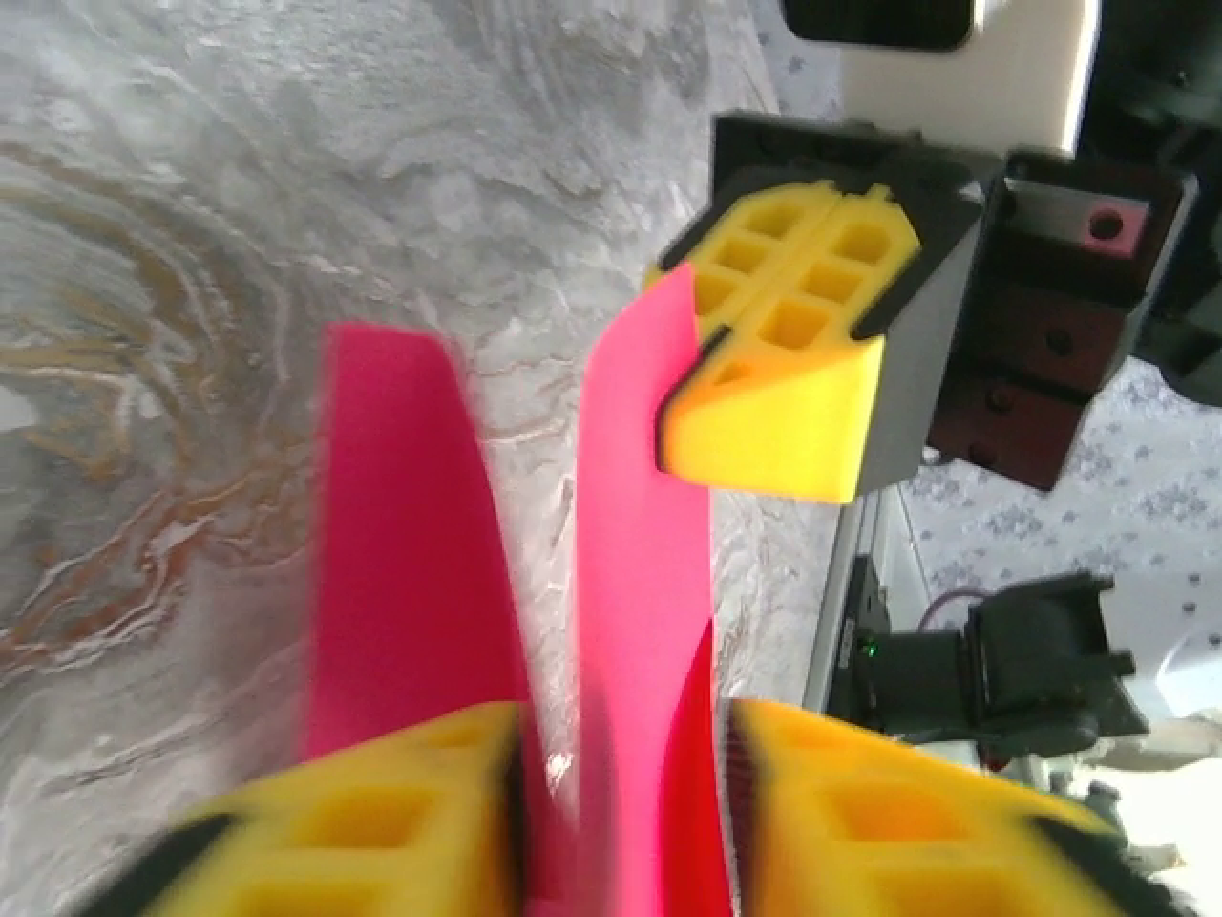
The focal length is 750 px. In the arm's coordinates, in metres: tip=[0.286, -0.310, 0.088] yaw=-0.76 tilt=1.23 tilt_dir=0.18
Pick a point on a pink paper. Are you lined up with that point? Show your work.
Pink paper: pixel (642, 520)
Going straight down, the gripper lands at: (258, 752)
Gap right in the image ≈ 0.015 m
Gap up in the image ≈ 0.035 m
Image right, in the arm's axes = (cos(yaw), sin(yaw)) = (cos(-0.76), sin(-0.76)) = (0.725, -0.689)
Image up, in the arm's axes = (-sin(yaw), cos(yaw)) = (0.689, 0.725)
Move = gap right · image right + gap up · image up = 0.015 · (0.725, -0.689) + 0.035 · (0.689, 0.725) = (0.035, 0.015) m
Target = tip + move = (0.286, -0.310) + (0.035, 0.015) = (0.321, -0.295) m
Distance to move = √(0.035² + 0.015²) = 0.038 m
Lined up (within 0.02 m)? 0.038 ≥ 0.02, so no
